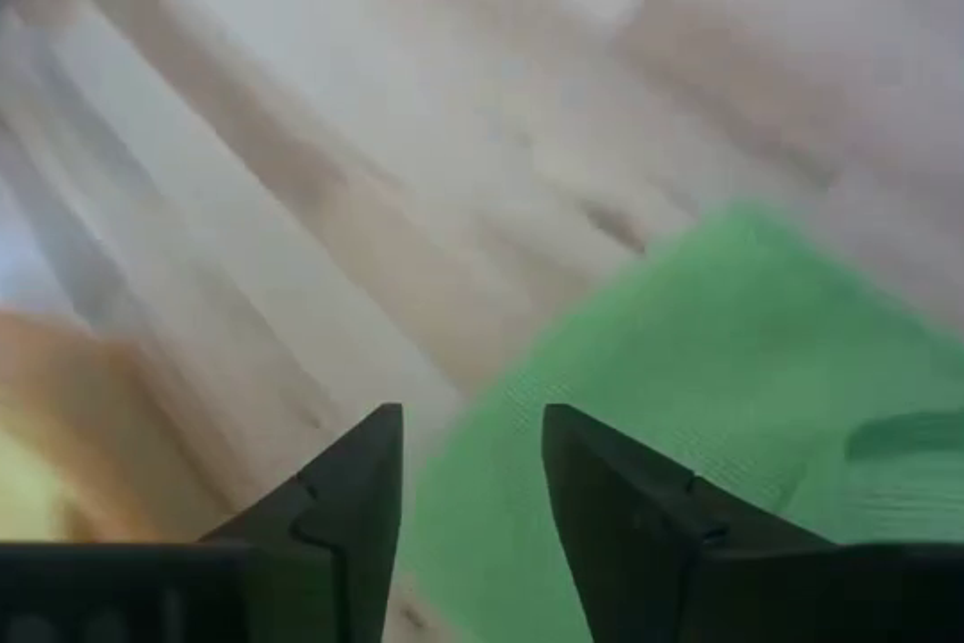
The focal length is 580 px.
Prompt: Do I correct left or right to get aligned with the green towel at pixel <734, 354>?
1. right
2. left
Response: 1

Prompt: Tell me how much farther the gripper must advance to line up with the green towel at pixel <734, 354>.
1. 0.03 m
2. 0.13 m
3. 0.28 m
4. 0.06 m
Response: 4

